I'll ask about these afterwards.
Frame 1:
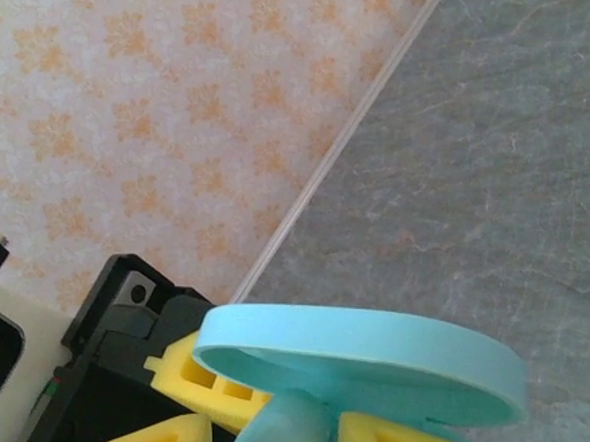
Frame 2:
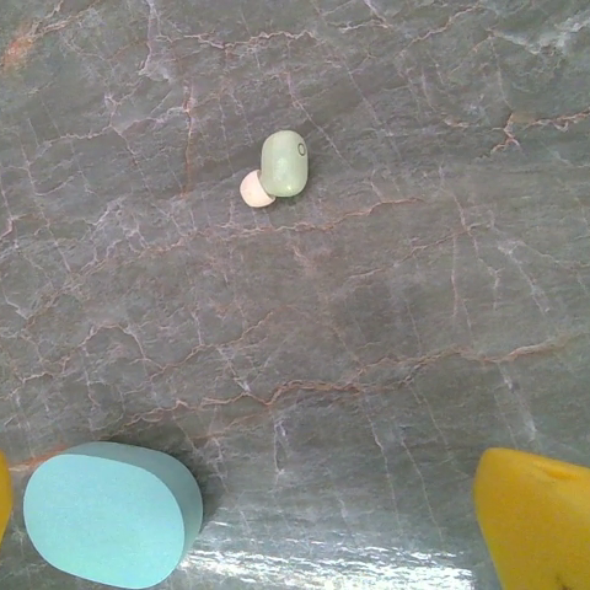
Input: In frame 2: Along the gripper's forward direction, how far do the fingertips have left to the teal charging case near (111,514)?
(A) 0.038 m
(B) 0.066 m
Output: (A)
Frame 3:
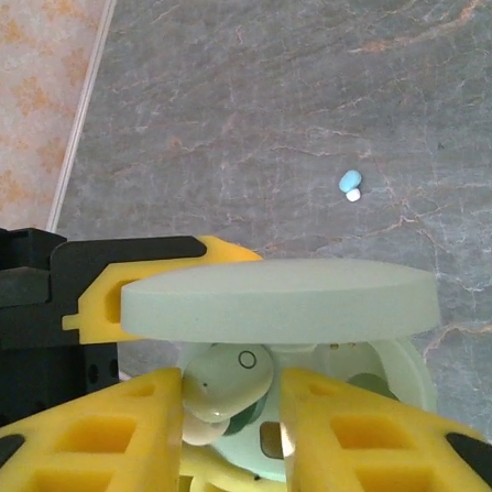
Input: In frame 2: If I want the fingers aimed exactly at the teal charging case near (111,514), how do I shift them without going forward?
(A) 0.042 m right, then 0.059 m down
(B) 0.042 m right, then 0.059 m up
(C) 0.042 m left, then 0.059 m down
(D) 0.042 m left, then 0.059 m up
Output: (C)
